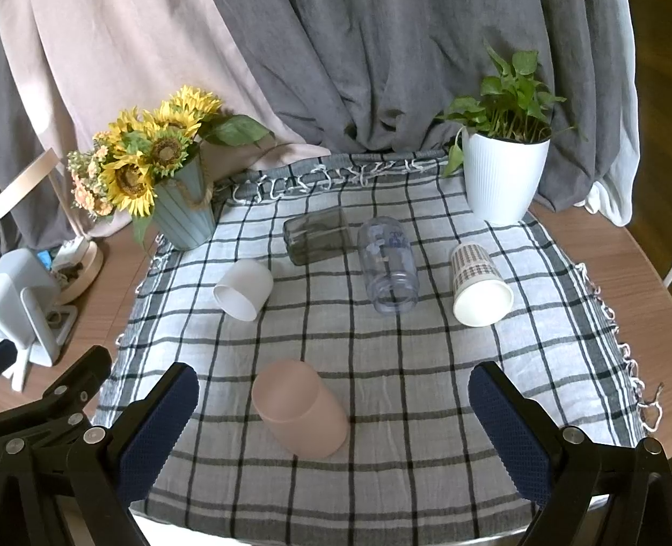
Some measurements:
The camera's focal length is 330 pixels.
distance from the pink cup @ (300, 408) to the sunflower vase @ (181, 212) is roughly 0.41m
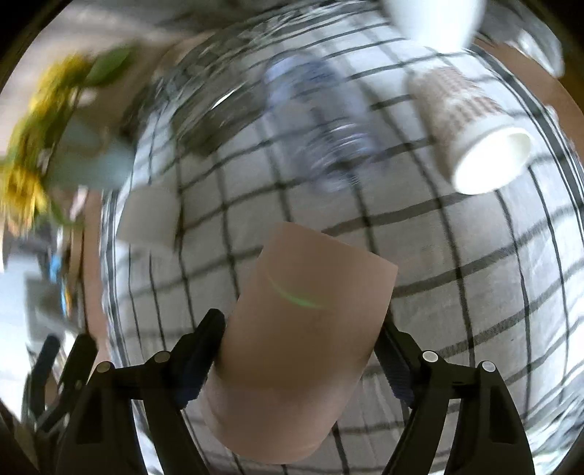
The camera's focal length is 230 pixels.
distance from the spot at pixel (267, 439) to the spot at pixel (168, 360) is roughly 0.05m
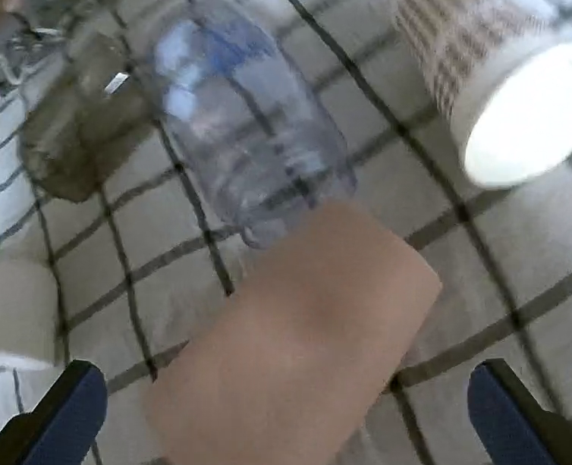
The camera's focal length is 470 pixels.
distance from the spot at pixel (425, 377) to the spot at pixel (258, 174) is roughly 0.11m
